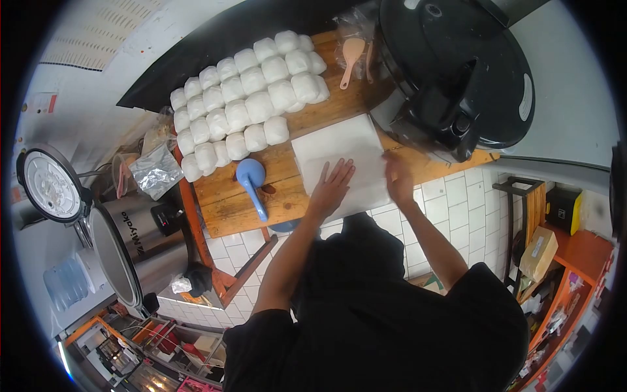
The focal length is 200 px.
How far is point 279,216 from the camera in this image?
652 millimetres

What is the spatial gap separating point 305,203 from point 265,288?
35.2 centimetres

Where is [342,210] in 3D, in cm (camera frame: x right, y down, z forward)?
(7.5, 6.0, 63.5)

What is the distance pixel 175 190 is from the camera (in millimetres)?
619

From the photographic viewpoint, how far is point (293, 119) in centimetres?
60.5

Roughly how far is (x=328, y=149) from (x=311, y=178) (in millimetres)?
105

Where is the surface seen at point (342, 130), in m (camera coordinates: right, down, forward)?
(0.073, -0.190, 0.599)

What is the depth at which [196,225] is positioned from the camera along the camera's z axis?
2.261 ft

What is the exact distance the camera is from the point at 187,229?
63.0cm

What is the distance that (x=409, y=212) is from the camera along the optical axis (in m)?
0.47

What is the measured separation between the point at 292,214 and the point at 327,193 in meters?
0.16

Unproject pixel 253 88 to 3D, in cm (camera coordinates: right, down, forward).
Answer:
(-19.9, -31.9, 53.8)

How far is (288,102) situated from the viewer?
536mm

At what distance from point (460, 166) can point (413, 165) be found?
201 millimetres

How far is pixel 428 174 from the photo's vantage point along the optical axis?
58.1cm

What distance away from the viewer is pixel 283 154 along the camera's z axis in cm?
63.3

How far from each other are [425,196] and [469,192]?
36.8 centimetres

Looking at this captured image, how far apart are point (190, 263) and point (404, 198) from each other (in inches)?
30.47
